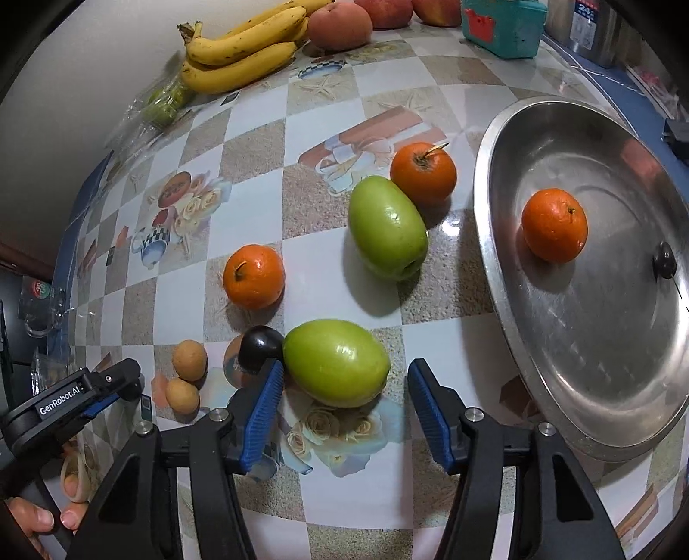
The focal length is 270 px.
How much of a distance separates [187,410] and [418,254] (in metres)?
0.167

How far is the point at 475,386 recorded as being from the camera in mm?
116

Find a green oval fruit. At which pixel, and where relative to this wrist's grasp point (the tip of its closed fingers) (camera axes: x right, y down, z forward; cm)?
[336,363], offset (-0.4, -0.9, -2.4)

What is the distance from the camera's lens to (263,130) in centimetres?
19.0

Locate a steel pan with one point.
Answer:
(603, 344)

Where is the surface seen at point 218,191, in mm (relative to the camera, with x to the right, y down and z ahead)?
(-102, -86, 188)

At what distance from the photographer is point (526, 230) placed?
4.27 inches

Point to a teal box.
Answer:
[502, 25]

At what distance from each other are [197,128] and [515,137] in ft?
1.015

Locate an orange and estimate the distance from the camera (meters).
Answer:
(555, 224), 0.091 meters

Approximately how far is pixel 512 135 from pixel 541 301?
0.318 ft

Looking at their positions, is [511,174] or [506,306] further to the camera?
[511,174]

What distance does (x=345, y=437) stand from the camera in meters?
0.127

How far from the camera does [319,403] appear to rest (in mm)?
135

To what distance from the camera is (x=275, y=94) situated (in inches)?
7.87

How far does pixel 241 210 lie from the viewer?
0.579 ft

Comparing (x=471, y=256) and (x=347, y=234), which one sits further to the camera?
(x=347, y=234)

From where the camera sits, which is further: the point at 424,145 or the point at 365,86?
the point at 365,86

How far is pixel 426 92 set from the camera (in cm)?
15.7

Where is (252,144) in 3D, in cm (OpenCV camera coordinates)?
(-7.8, -13.0, 19.0)

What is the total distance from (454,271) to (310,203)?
0.098 metres
